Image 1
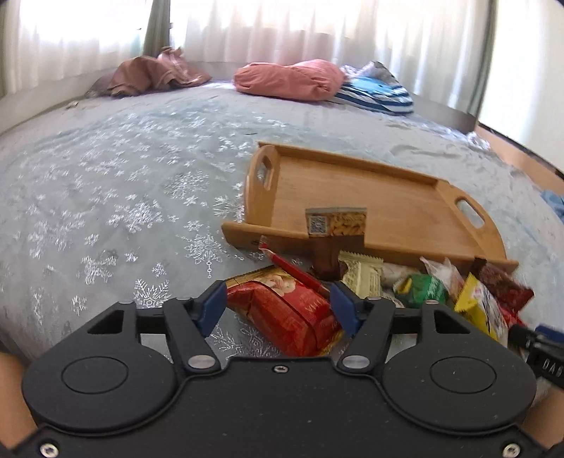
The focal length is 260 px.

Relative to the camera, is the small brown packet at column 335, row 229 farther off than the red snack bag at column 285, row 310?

Yep.

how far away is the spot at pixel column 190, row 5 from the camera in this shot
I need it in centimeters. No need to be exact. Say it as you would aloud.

One hundred twenty-six centimetres.

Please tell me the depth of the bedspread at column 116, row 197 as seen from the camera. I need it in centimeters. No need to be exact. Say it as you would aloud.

Twenty-eight centimetres.

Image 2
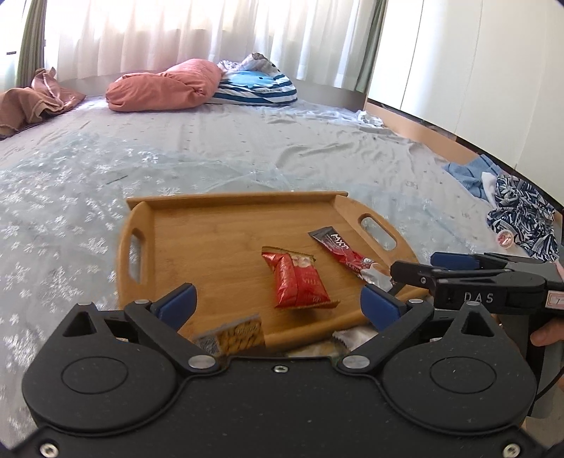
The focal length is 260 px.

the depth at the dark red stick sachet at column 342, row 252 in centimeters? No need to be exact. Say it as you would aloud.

Thirty-four centimetres.

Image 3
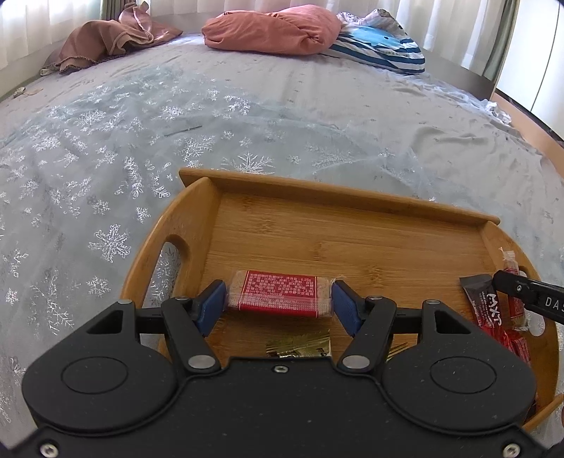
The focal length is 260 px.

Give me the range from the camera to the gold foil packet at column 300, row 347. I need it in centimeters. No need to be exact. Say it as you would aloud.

Fourteen centimetres.

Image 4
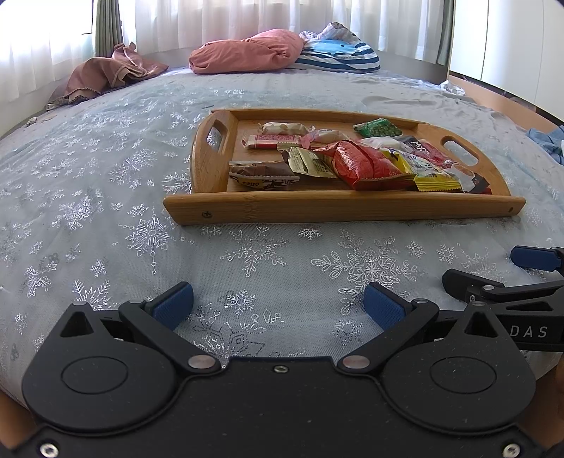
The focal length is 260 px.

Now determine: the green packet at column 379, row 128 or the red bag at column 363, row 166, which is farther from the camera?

The green packet.

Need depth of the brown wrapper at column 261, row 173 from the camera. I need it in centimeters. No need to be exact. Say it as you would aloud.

Twenty-one centimetres.

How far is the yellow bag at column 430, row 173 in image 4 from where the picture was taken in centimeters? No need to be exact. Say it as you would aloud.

Twenty-two centimetres.

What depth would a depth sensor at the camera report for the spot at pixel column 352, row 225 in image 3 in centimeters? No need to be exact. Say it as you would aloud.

Twenty-three centimetres.

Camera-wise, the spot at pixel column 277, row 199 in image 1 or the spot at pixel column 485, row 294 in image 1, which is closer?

The spot at pixel column 485, row 294 in image 1.

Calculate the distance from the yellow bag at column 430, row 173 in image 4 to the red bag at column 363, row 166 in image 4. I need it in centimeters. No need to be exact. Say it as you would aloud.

Eight centimetres.

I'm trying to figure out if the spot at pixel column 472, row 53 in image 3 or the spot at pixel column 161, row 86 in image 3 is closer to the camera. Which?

The spot at pixel column 161, row 86 in image 3.

